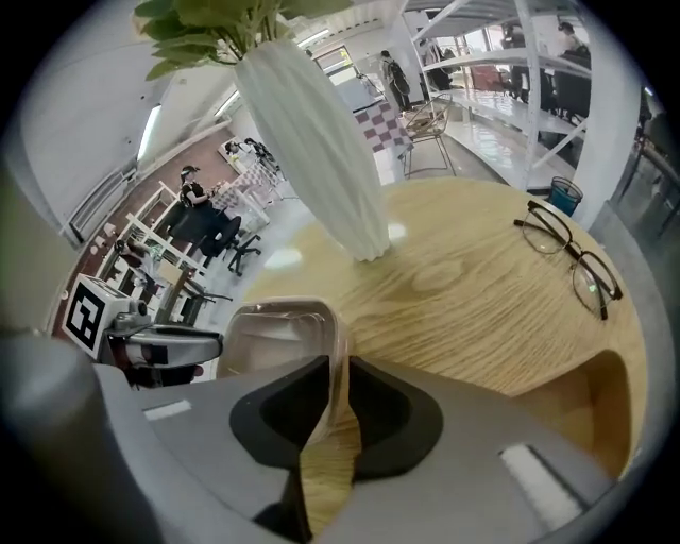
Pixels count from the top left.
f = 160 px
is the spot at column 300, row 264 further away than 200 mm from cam Yep
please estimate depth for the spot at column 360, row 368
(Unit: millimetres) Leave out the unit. 87
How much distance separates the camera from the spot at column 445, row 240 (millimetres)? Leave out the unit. 161
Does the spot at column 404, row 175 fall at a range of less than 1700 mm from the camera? Yep
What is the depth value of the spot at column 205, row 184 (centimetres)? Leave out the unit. 313.0
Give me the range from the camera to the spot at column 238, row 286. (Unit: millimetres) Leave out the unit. 1813
